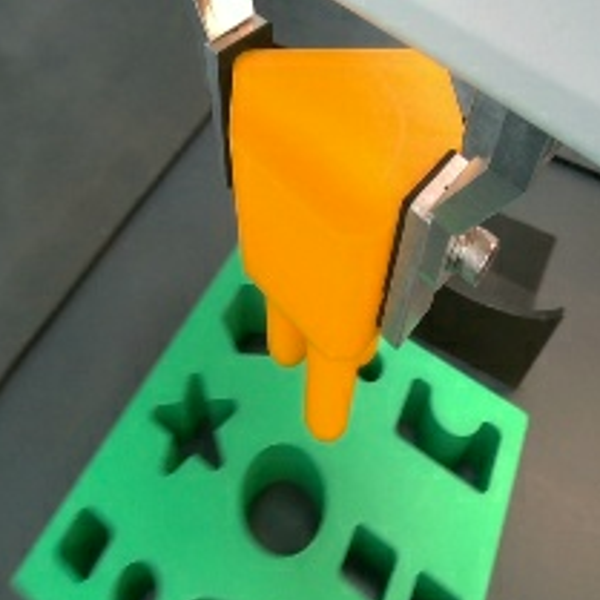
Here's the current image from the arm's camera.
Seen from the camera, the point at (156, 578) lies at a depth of 27.3 centimetres.
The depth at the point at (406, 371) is 30.9 centimetres.
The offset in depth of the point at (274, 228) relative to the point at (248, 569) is -10.7 centimetres.
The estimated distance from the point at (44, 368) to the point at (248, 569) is 22.4 centimetres.
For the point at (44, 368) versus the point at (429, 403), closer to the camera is the point at (429, 403).
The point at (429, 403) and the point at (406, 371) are 2.2 centimetres apart.
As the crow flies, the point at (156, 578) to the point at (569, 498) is 28.8 centimetres.
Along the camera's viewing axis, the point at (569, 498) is 32.1 centimetres out.
